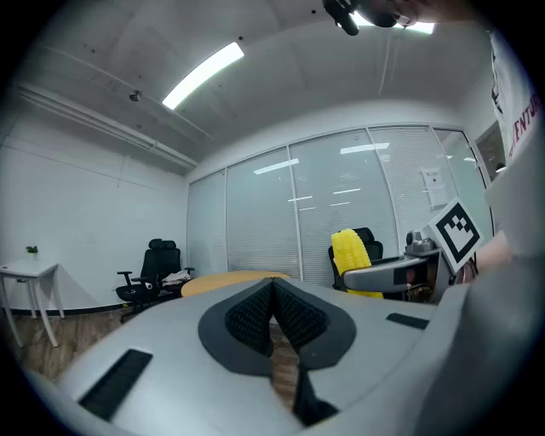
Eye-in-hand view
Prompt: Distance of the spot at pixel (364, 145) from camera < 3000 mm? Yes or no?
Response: yes

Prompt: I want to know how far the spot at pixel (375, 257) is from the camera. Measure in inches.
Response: ~38.7 in

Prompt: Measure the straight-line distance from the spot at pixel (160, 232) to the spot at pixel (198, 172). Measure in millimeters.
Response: ~1405 mm

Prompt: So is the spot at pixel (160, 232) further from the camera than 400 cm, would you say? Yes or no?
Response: no

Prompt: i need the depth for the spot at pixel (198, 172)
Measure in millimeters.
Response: ~2381 mm

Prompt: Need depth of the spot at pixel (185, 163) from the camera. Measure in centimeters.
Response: ~223.4 cm

